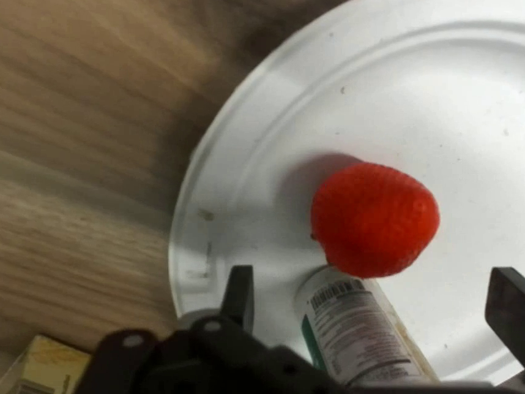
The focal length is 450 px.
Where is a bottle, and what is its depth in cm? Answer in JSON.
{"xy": [362, 335], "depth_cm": 16.7}
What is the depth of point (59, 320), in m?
0.191
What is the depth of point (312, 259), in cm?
20.3
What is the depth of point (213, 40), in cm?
15.0
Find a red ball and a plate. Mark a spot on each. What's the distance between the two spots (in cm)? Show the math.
Red ball: pixel (374, 220), depth ≈ 15.1 cm
Plate: pixel (506, 121), depth ≈ 18.5 cm
Offset in the image plane ≈ 7.3 cm
Depth offset = 18.5 - 15.1 = 3.4 cm
Straight-line distance = √(offset in the image plane² + depth offset²) = √(7.3² + 3.4²) = 8.1 cm
